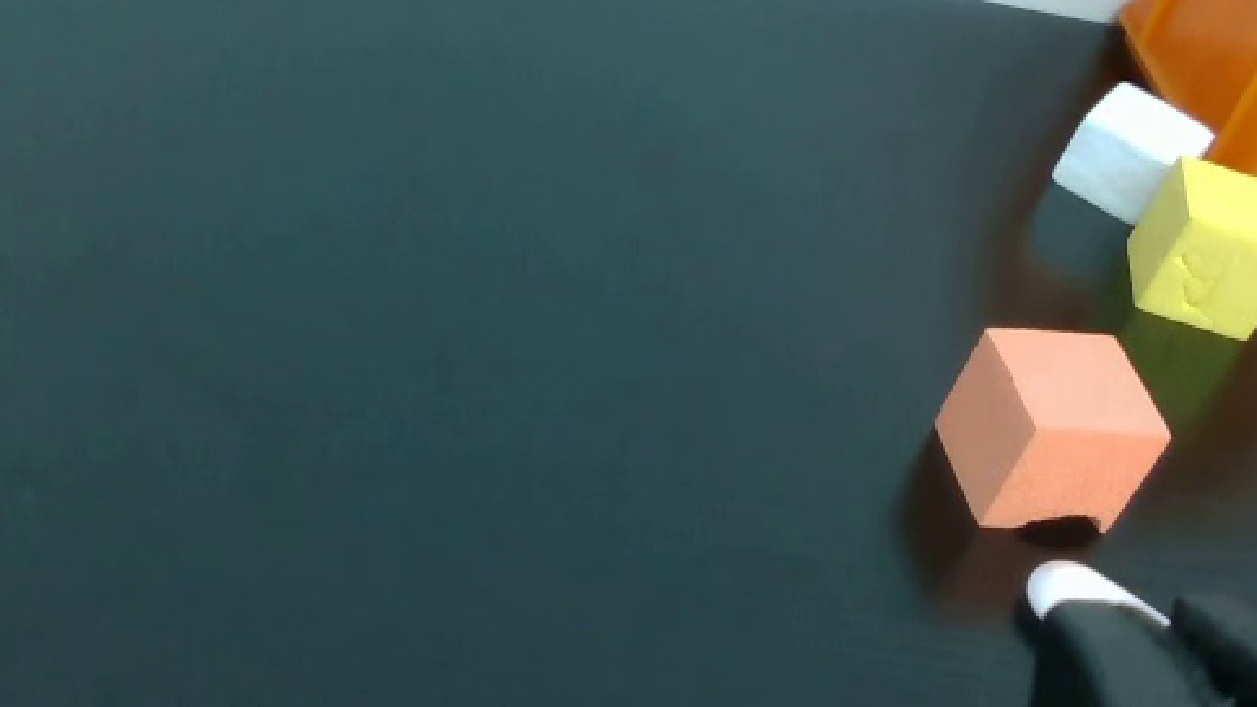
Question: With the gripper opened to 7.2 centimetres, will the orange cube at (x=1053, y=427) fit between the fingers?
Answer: Yes.

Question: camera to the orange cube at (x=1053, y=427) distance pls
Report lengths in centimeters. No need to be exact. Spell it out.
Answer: Thirty-eight centimetres.

